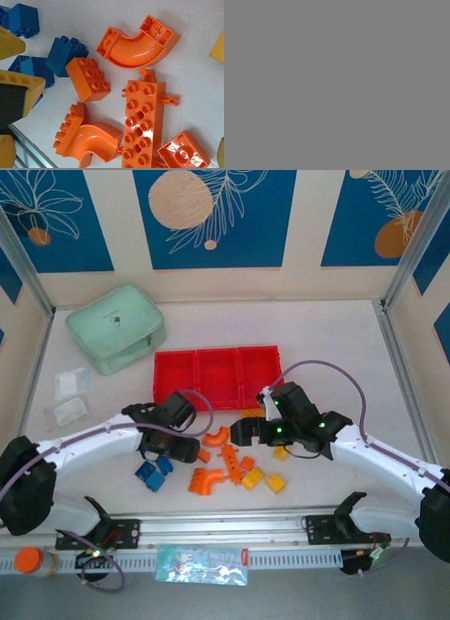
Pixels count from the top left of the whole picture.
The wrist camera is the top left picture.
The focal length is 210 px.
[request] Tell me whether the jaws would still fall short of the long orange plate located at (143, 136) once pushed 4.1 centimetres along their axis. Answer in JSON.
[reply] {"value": true}
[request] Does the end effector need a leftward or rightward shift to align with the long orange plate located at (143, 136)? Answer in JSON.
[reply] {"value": "right"}
